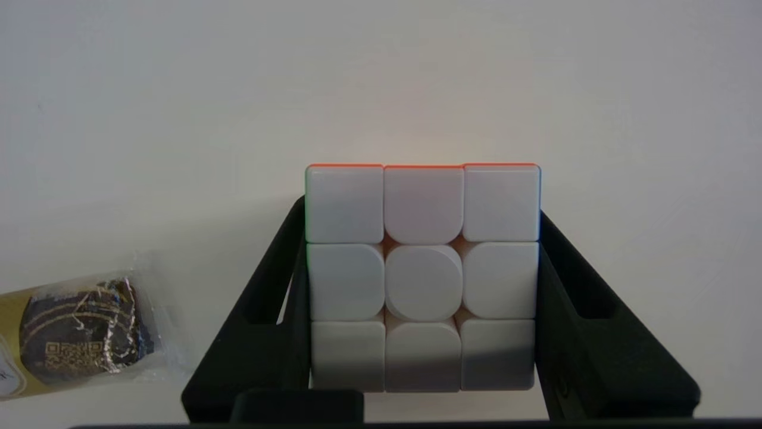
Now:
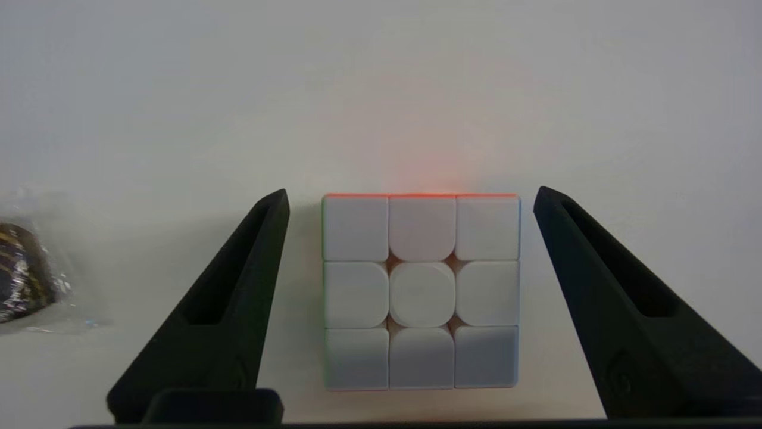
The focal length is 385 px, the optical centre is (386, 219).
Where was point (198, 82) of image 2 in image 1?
[291, 154]
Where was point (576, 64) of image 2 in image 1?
[639, 146]
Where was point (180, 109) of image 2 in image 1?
[273, 179]
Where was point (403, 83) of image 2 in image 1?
[478, 160]
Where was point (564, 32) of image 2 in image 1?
[628, 116]
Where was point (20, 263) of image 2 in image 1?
[131, 320]
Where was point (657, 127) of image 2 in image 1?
[716, 206]
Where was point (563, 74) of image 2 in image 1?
[626, 155]
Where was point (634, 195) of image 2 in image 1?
[692, 270]
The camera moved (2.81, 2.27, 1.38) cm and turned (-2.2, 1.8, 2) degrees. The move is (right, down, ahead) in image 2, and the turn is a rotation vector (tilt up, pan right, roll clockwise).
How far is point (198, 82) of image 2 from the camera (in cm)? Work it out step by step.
Match in image 1: (291, 154)
Lens distortion: small
Without the rotation = (291, 154) rotated by (2.2, -1.8, -2) degrees = (275, 142)
Parallax in x = 275 − 198 = 77 px
Pixels from centre = 275 − 386 = -111 px
Depth = (focal length × move right − pixels from centre × move ahead) / parallax = (385 × 2.81 − (-111) × 1.38) / 77 = (1081.85 − (-153.18)) / 77 = 1235.03 / 77 = 16.0 cm
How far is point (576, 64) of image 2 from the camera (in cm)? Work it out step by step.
Match in image 1: (639, 146)
Lens distortion: small
Without the rotation = (639, 146) rotated by (2.2, -1.8, -2) degrees = (621, 124)
Parallax in y = 124 − 64 = 60 px
Pixels from centre = 124 − 219 = -95 px
Depth = (focal length × move down − pixels from centre × move ahead) / parallax = (385 × 2.27 − (-95) × 1.38) / 60 = (873.95 − (-131.1)) / 60 = 1005.05 / 60 = 16.8 cm
